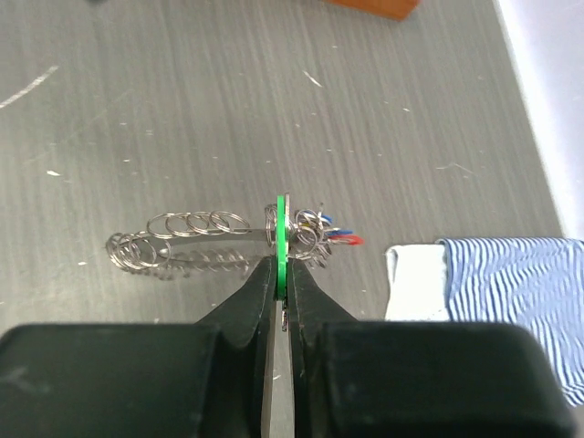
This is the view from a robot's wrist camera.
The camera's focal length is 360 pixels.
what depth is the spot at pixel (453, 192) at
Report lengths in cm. About 43.2 centimeters from the camera.
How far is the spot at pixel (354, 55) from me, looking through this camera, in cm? 42.1 centimeters from the camera.
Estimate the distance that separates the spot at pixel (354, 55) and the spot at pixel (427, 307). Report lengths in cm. Around 30.0 centimeters.
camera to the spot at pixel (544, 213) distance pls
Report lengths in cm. About 47.8 centimeters.
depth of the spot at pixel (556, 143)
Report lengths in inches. It's 19.6 inches away.
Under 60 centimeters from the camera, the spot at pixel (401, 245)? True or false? True
